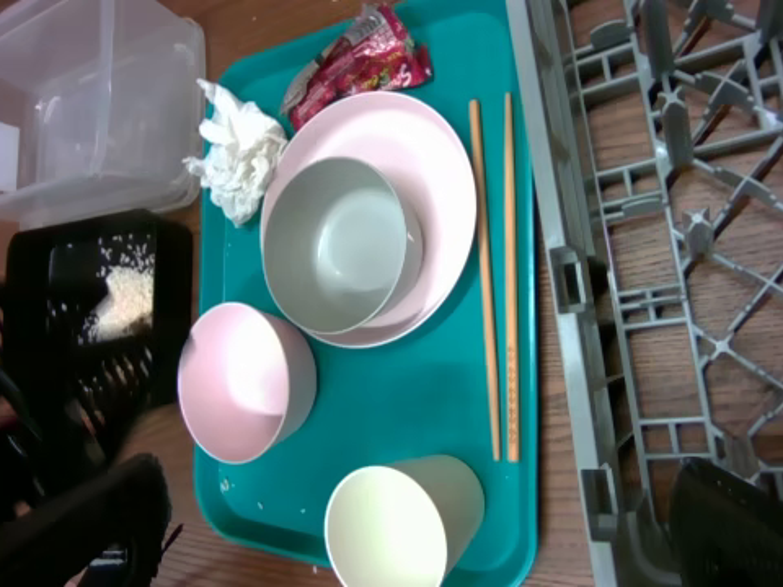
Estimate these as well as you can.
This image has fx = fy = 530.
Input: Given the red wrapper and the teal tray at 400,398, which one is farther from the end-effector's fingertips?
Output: the red wrapper
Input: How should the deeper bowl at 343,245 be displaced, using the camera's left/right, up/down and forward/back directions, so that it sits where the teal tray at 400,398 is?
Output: right: 0.044 metres, down: 0.111 metres, back: 0.024 metres
